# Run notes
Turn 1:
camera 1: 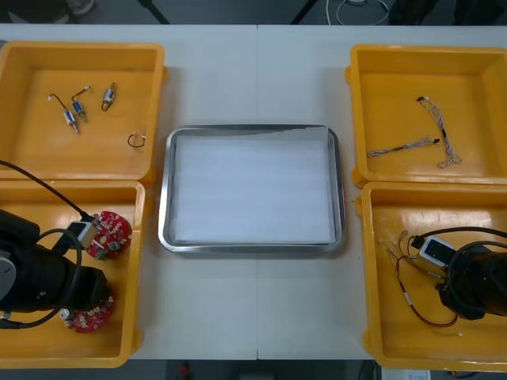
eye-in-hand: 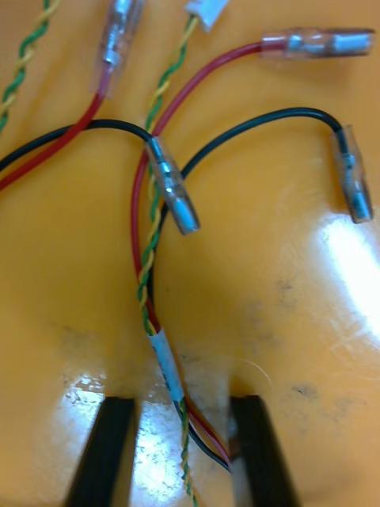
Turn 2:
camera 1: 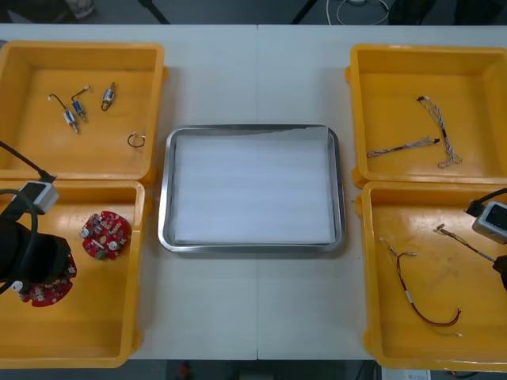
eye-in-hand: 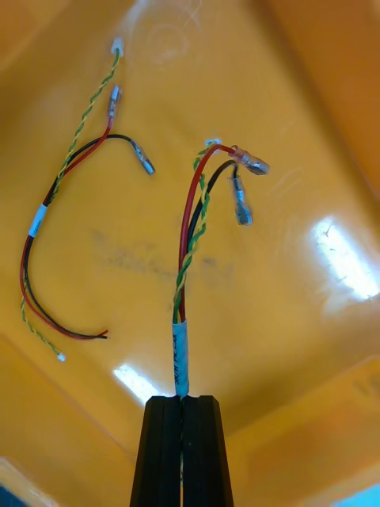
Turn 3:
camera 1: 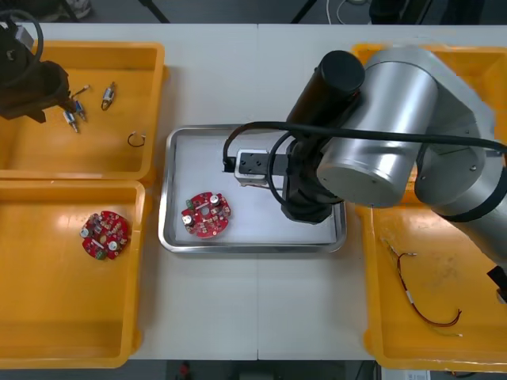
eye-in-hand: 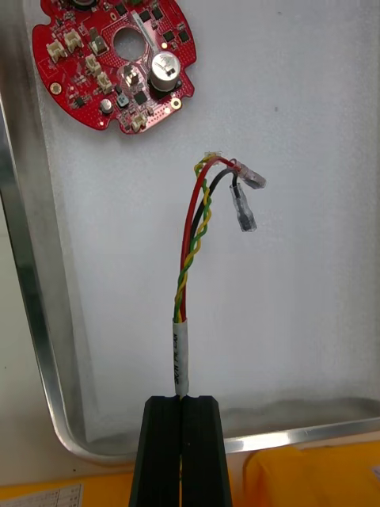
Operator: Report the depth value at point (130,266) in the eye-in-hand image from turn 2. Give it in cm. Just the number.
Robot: 21.0
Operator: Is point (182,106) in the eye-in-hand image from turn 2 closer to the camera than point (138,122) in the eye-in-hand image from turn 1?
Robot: No
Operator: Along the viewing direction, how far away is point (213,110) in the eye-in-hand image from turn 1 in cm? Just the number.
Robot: 7.3
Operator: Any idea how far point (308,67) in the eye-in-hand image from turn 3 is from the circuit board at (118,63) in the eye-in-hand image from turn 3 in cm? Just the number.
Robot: 11.7
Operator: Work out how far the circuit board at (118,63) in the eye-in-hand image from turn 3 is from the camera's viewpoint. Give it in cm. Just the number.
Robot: 18.0
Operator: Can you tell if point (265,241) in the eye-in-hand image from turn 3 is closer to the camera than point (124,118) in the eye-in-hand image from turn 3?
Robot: No
